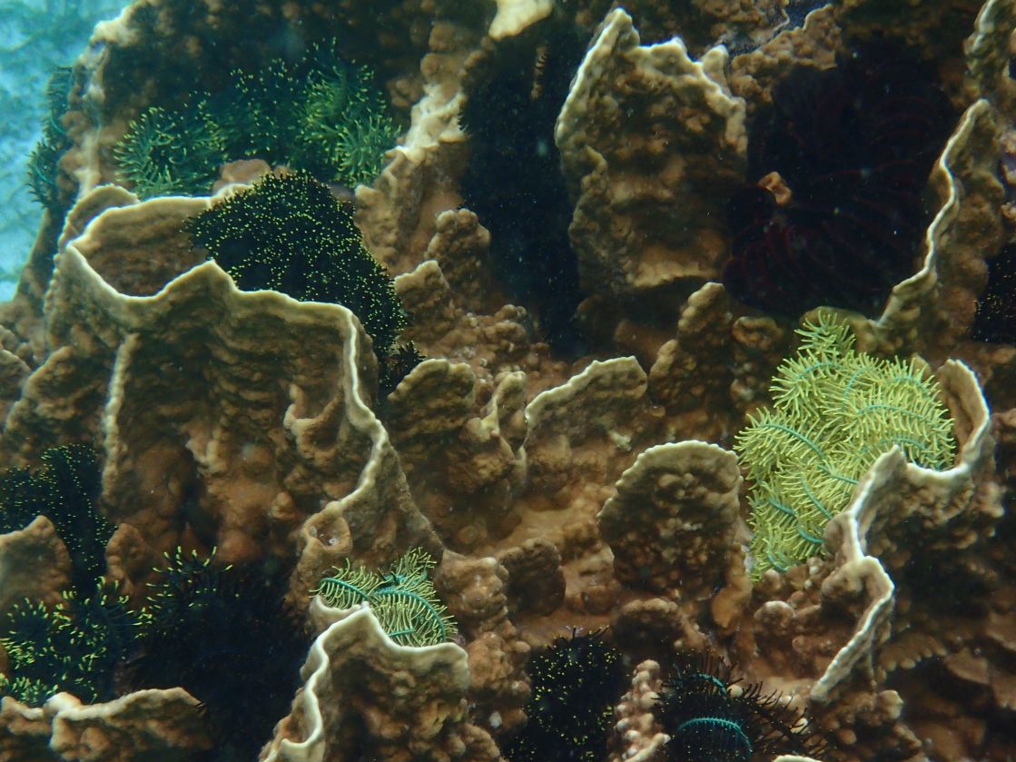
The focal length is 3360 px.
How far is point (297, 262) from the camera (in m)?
2.34
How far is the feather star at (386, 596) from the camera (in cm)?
228.0
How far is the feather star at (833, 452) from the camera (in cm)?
230.0
